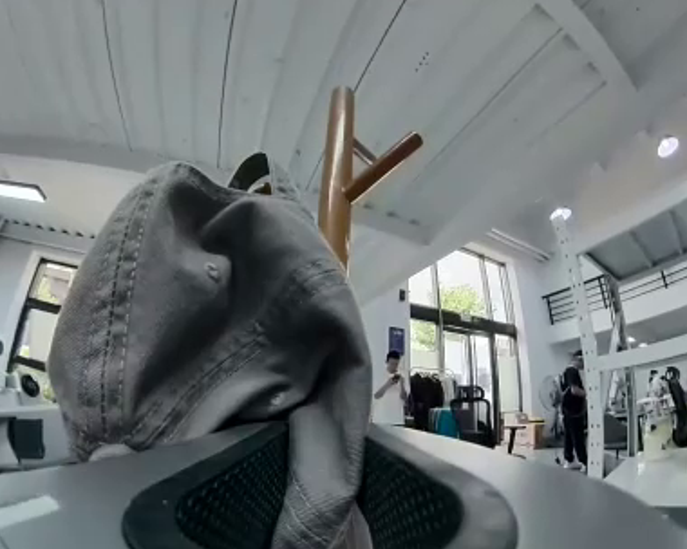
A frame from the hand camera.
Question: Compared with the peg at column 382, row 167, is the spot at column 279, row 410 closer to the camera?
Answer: yes

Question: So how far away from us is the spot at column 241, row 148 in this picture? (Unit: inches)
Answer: 71.7 inches

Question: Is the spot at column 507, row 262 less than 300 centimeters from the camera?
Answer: no

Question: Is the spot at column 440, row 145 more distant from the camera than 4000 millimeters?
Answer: no

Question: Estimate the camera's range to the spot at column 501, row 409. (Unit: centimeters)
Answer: 499.1 centimeters

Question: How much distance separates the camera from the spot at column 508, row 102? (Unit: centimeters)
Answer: 138.9 centimeters

